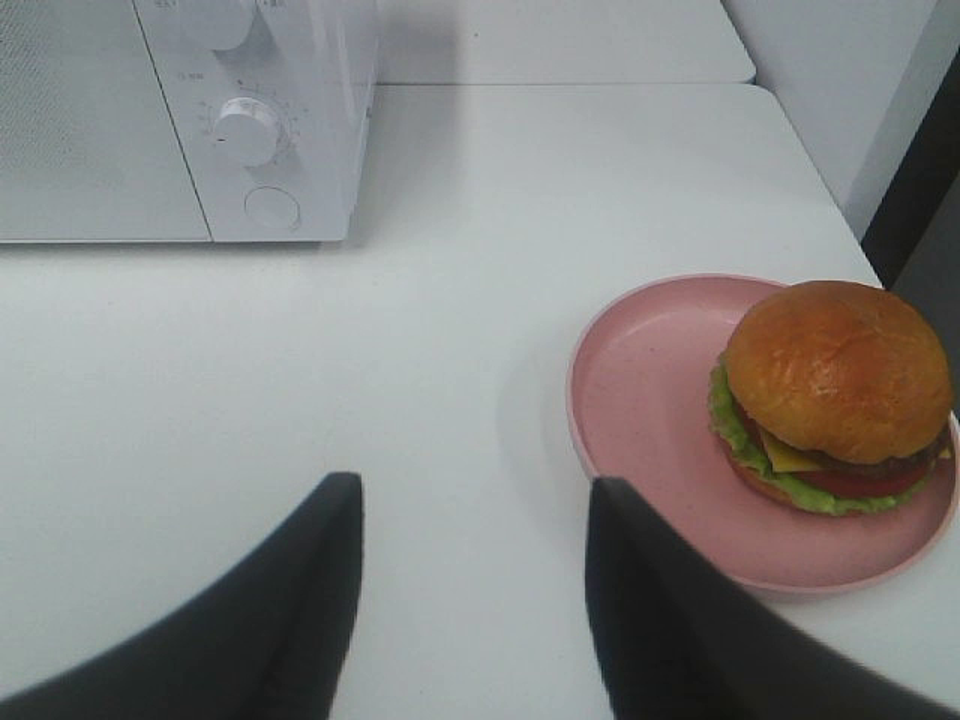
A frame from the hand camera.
Tell me which way, left or right, the TCP should go for the pink plate at [645, 393].
Right
If the hand keeps moving straight where it points, how far until the fingertips are level with the pink plate at [645, 393]?
Approximately 28.7 cm
